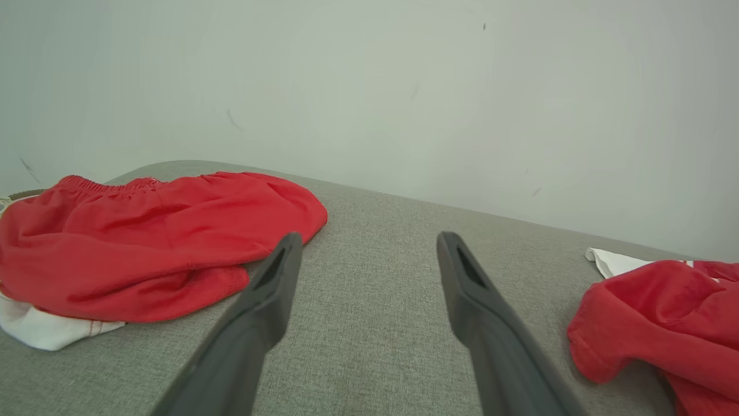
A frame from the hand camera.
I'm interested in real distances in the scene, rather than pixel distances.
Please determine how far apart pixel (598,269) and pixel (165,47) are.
0.713 metres.
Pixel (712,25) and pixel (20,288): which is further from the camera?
Pixel (712,25).
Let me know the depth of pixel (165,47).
0.563 metres.
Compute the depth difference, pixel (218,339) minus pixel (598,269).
-0.292 metres.
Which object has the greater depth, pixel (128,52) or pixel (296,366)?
Pixel (128,52).
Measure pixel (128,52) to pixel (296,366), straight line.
0.639 metres.
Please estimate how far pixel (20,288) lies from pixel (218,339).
0.217 metres.
